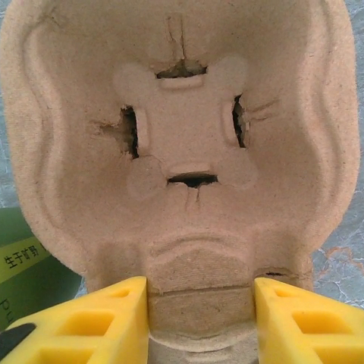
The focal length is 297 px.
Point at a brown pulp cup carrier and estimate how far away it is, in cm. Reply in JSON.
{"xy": [184, 151], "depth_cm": 12.1}
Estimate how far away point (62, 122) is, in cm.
8.8
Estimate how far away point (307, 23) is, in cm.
9.0
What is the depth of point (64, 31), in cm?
8.9
